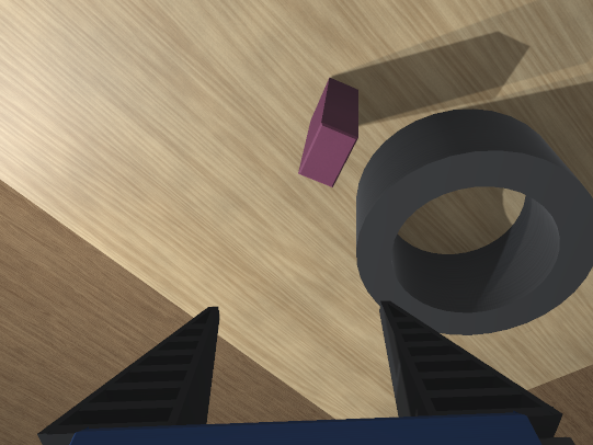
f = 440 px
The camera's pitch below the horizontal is 54°.
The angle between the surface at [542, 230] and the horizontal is 90°.
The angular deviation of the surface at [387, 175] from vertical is 0°.
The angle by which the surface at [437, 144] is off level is 90°.
